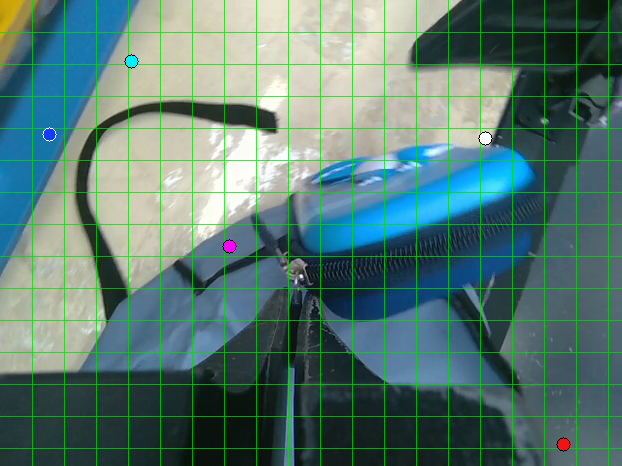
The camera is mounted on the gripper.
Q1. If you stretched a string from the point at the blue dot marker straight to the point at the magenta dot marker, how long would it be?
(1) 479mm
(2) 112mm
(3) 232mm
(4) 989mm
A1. 3

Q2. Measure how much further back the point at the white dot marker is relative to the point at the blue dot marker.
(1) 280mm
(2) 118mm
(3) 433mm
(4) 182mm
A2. 2

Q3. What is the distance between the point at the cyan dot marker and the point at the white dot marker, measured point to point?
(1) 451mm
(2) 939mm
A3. 1

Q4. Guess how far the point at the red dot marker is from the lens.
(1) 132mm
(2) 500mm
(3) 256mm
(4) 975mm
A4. 2

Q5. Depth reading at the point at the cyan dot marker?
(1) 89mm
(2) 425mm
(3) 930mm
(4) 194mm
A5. 2

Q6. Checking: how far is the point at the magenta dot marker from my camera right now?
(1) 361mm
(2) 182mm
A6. 1

